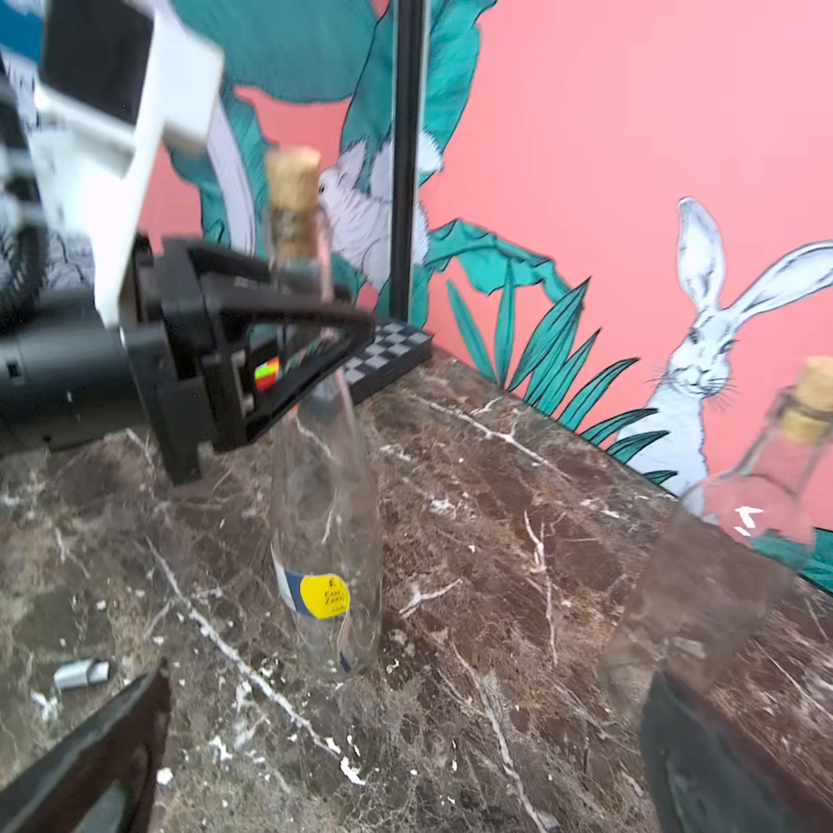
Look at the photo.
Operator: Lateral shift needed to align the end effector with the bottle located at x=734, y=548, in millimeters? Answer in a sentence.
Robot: Relative to the jaws, the side-to-side position of the bottle located at x=734, y=548 is 174 mm to the right.
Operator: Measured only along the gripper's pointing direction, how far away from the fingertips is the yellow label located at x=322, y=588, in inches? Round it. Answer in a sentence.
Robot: Along the tool axis, the yellow label located at x=322, y=588 sits beyond the tool tip by 6 in.
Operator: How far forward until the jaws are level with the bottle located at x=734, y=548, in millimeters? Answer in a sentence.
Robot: The fingertips would draw even with the bottle located at x=734, y=548 after a forward move of 133 mm.
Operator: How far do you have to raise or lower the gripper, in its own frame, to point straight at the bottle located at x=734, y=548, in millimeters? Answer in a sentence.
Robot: The gripper's vertical error to the bottle located at x=734, y=548, expressed in its own frame, is 75 mm down.
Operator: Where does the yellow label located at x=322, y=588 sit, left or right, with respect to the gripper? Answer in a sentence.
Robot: To center on the yellow label located at x=322, y=588, the arm must translate left.
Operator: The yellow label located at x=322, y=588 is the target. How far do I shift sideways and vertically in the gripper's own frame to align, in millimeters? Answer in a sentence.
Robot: In the tool frame, pointing the fingers straight at the yellow label located at x=322, y=588 calls for a shift of 50 mm to the left and 120 mm down.
